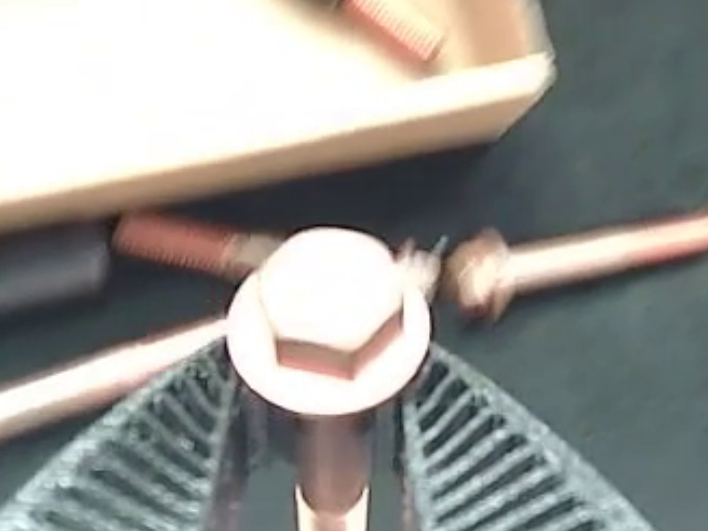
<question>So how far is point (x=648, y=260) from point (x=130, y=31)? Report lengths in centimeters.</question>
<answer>~14.0 cm</answer>
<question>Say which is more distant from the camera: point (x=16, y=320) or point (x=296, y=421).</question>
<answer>point (x=16, y=320)</answer>
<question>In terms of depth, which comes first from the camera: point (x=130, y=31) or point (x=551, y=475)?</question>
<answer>point (x=551, y=475)</answer>
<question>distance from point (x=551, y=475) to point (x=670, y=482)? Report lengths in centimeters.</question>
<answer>~15.6 cm</answer>
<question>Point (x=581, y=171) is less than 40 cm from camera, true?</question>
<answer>yes</answer>
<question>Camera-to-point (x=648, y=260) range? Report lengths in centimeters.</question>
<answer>~24.0 cm</answer>
